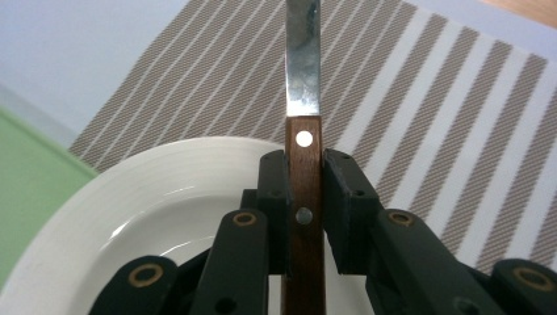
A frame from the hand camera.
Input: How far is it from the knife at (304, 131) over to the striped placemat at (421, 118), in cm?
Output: 12.2
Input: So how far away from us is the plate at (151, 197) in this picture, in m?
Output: 0.150
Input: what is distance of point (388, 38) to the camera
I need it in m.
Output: 0.199
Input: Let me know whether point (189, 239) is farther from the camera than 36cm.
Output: no
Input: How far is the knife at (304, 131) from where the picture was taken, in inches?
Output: 3.7
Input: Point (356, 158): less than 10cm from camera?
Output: no
